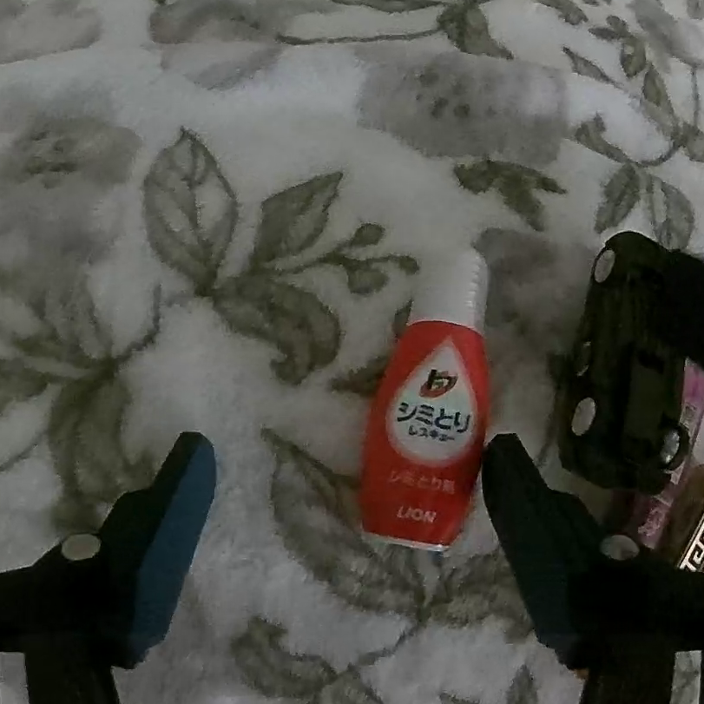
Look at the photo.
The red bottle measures 2.7 centimeters across.
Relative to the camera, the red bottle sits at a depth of 11.6 centimeters.
